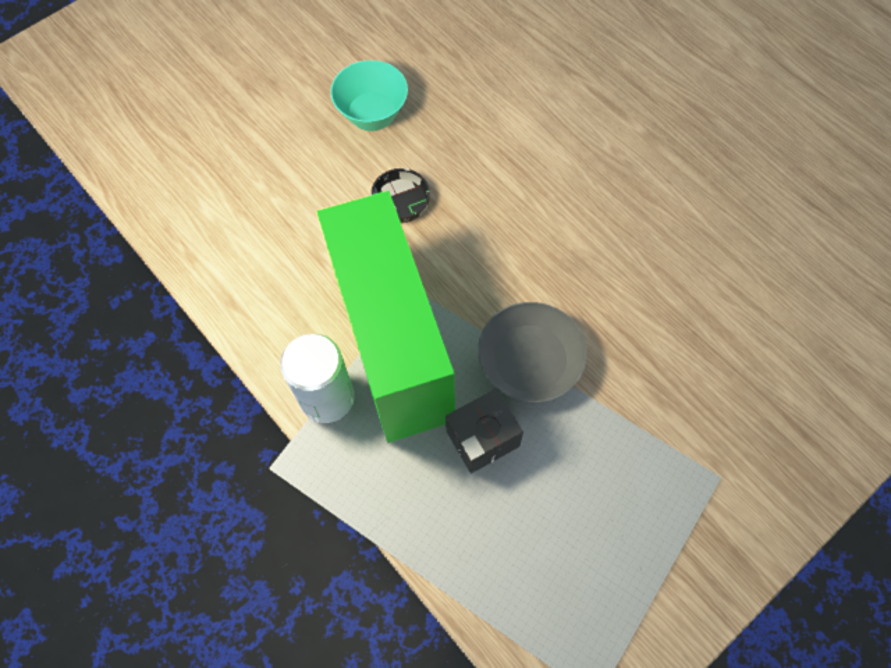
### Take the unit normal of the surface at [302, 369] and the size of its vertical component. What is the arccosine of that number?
0°.

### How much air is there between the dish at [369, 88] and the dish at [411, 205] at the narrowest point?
7 cm.

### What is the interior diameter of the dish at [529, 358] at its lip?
13 cm.

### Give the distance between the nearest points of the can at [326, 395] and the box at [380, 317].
2 cm.

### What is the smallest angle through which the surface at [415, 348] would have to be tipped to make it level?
0°.

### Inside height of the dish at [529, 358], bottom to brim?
2 cm.

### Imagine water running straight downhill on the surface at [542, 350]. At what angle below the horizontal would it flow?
0°.

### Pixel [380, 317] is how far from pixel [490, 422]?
18 cm.

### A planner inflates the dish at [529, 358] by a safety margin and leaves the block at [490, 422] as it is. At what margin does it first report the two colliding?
1 cm.

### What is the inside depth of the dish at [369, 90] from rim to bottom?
4 cm.

